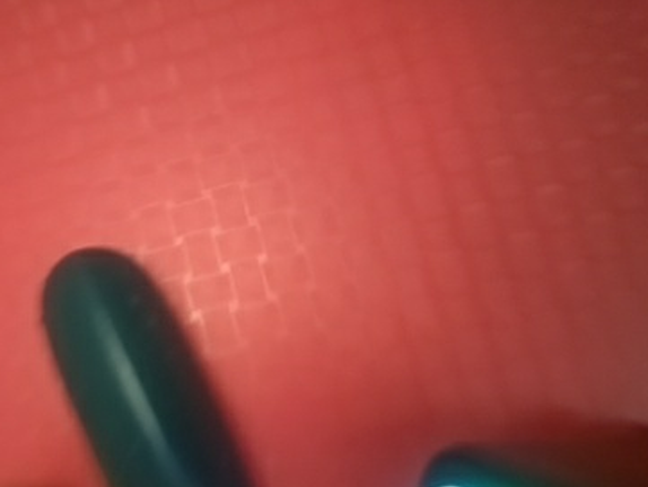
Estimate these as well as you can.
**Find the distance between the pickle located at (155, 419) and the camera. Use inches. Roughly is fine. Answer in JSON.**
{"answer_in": 4}

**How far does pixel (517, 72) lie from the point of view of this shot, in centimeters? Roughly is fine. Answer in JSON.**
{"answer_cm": 14}

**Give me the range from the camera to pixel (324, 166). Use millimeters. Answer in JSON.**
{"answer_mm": 128}

